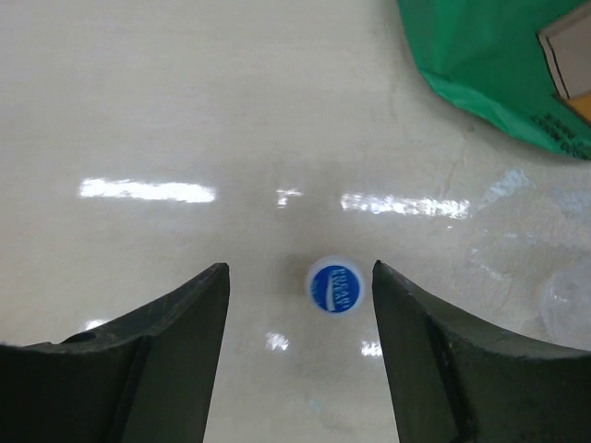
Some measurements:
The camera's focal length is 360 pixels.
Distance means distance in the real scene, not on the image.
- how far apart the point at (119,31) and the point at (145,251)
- Roughly 12.0 cm.
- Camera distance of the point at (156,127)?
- About 19.6 cm.
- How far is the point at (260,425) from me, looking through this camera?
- Roughly 20.3 cm from the viewpoint.
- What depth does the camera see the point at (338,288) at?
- It's 18.1 cm away.
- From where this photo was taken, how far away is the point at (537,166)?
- 19.1 cm, roughly.
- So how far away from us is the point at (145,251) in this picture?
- Maybe 20.0 cm.
